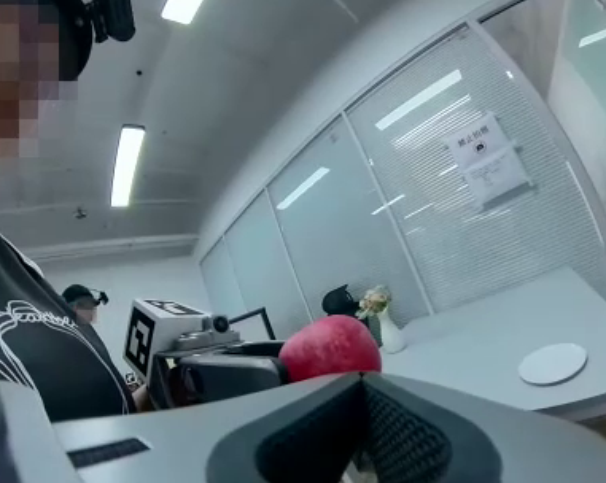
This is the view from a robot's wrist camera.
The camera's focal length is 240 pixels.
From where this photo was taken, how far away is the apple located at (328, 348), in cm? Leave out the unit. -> 15.0
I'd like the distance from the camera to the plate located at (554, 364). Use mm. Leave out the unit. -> 280
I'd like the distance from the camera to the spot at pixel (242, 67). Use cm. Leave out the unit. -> 257.3
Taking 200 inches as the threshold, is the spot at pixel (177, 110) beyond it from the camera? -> no
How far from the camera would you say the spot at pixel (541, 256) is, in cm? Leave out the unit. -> 86.0
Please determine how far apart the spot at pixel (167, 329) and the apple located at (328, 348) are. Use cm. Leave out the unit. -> 16.1
